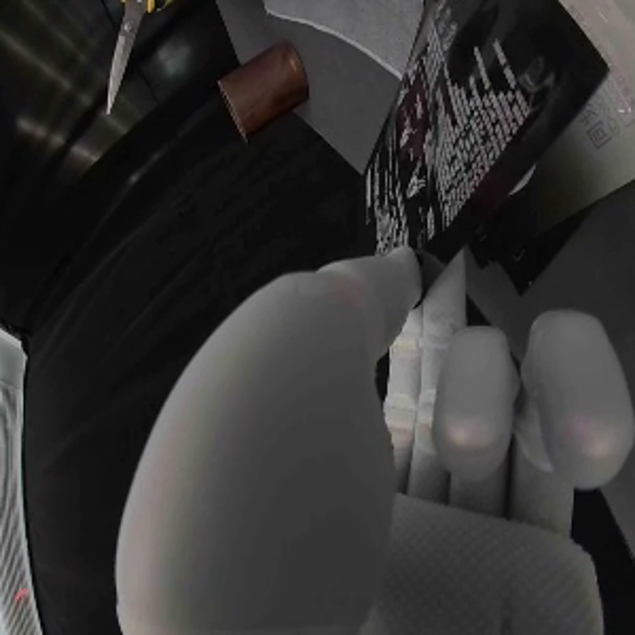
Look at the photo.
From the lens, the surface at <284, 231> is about 82.0 centimetres away.
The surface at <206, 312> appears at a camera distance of 79.0 centimetres.
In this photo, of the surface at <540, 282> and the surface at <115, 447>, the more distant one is the surface at <115, 447>.
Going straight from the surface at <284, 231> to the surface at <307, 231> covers 7.1 centimetres.
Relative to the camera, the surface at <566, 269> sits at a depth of 12.1 centimetres.
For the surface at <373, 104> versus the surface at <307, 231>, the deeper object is the surface at <307, 231>.
